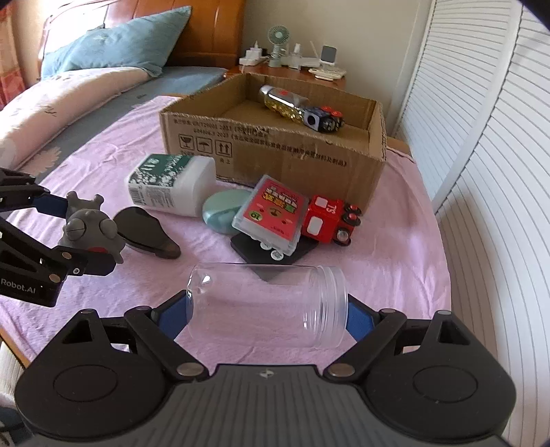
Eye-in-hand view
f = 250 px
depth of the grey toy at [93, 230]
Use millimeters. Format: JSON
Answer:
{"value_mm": 159}
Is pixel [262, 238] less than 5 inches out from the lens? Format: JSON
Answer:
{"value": false}
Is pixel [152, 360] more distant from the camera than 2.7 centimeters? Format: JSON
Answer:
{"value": true}
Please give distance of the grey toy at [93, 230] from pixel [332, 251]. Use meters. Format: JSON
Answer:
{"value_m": 0.206}
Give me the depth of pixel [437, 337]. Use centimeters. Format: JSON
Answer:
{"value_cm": 6.3}
